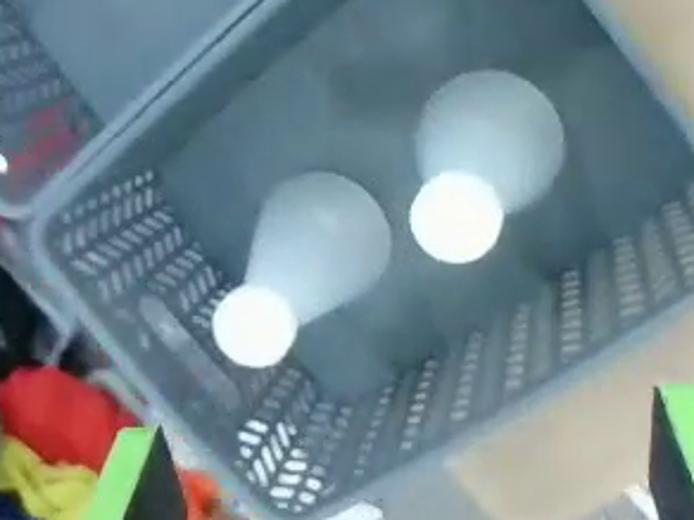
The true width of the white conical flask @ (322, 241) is 6.1 cm.
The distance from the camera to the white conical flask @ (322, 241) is 45.9 cm.
